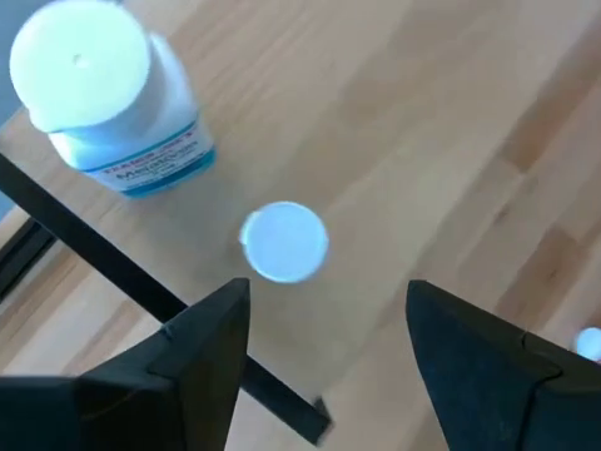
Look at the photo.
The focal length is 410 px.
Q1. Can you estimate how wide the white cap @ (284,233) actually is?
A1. 2.7 cm

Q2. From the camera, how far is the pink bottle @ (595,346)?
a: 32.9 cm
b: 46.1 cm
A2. a

